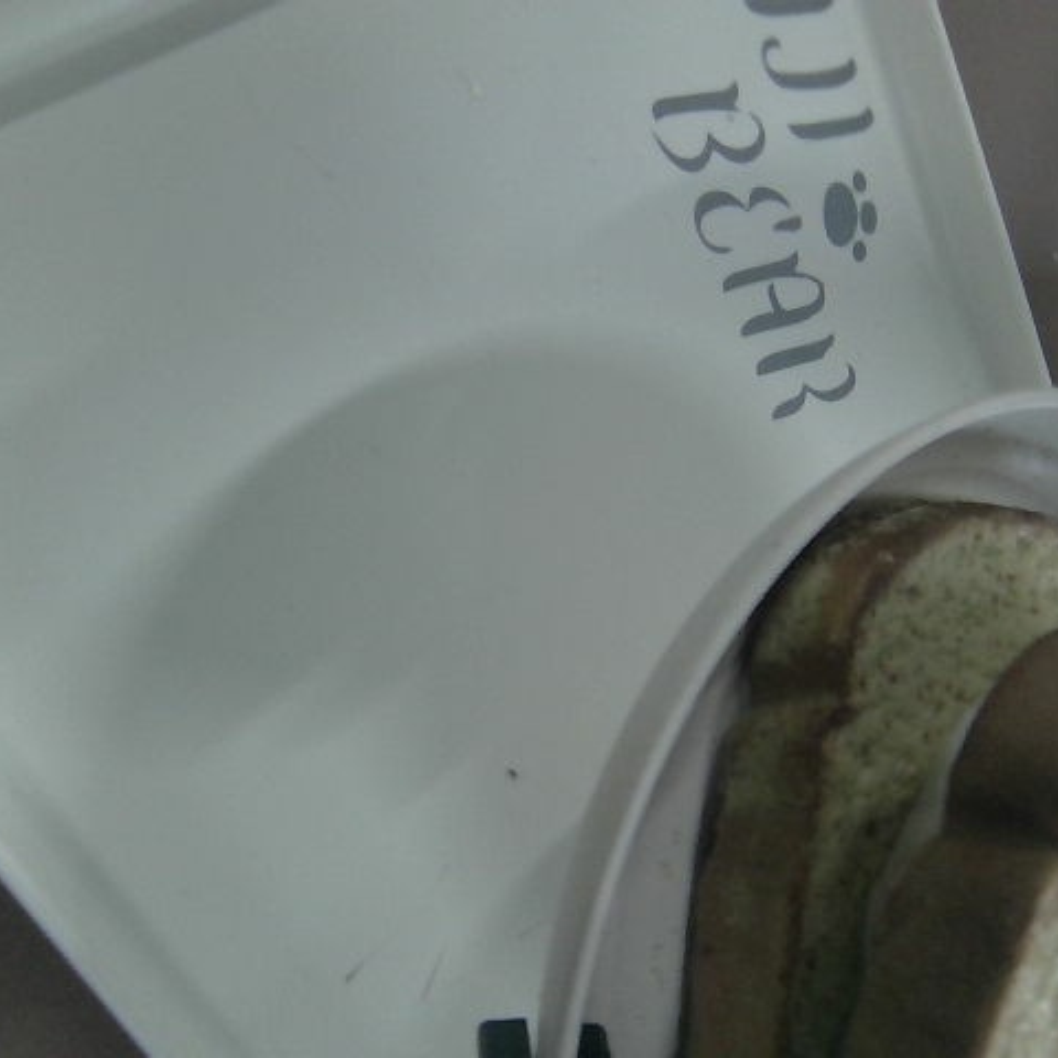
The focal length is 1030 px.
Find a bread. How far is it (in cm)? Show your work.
Pixel: (889, 629)
Endpoints: (681, 1008), (1008, 510)
Size in pixels = sqrt((1008 - 681)^2 + (1008 - 510)^2) = 596 px
True size ≈ 8.7 cm
Distance = focal length * true size / size in pixels = 1030 * 8.7 / 596 = 15.0 cm
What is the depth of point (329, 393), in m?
0.179
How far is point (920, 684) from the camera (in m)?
0.142
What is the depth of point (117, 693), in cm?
16.3
